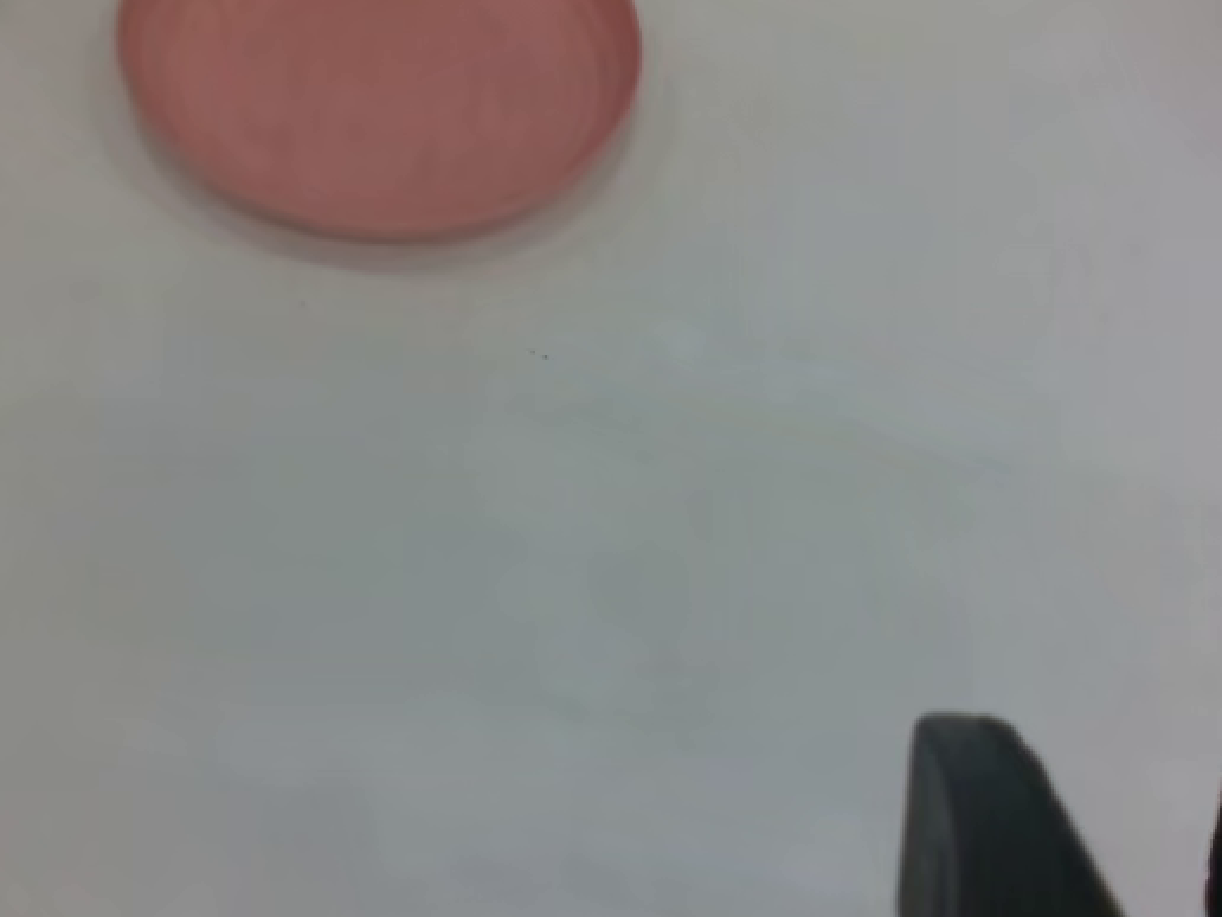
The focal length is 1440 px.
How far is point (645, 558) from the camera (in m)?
0.478
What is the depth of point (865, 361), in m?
0.528
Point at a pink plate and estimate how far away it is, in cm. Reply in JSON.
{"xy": [380, 55], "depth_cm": 57.8}
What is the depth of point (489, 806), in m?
0.431
